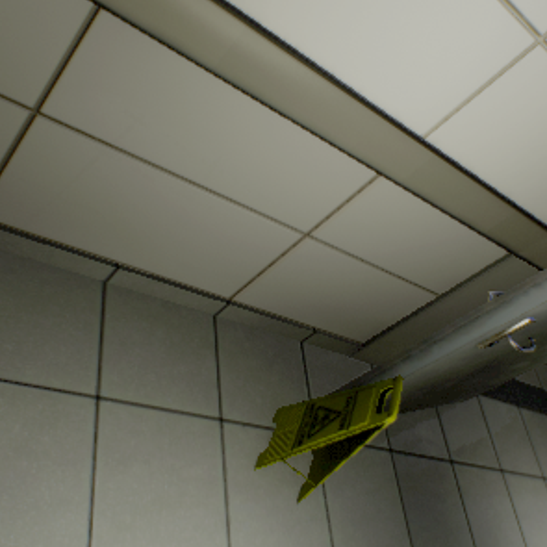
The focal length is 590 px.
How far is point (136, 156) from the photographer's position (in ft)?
6.04

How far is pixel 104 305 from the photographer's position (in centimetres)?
224

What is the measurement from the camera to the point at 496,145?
1954 mm

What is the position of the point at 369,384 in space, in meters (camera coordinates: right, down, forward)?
(0.37, 0.42, 2.21)

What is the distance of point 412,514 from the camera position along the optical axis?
271 centimetres

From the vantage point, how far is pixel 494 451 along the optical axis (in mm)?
3472

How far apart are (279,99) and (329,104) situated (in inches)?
5.7

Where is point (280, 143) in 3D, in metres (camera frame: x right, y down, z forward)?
(0.03, -0.40, 1.86)

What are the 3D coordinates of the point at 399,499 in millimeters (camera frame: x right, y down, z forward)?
(592, 1057, 2712)

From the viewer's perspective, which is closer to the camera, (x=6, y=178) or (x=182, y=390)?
(x=6, y=178)

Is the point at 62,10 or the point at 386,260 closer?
the point at 62,10

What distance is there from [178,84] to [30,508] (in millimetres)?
1261

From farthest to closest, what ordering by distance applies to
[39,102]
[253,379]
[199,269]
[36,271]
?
[253,379] > [199,269] > [36,271] > [39,102]

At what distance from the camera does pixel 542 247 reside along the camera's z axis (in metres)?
2.38

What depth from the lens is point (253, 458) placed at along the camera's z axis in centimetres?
230

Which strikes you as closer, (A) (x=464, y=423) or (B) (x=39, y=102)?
(B) (x=39, y=102)

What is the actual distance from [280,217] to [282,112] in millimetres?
511

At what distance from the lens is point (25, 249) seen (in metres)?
2.10

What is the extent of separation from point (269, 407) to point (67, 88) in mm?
1472

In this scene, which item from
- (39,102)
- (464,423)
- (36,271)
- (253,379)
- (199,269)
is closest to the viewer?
(39,102)

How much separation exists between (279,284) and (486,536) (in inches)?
70.1

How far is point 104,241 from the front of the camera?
2146 mm

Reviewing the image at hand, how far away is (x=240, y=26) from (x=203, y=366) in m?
1.35
